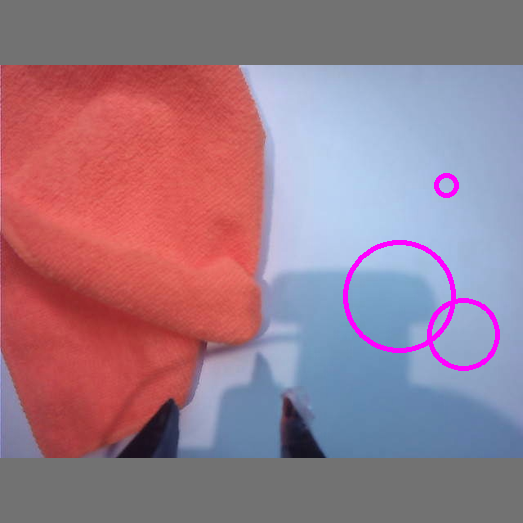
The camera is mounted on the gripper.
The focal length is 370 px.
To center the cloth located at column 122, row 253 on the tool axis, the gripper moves 52 mm left and 3 mm up.
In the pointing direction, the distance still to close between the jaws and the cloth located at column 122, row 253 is 70 mm.
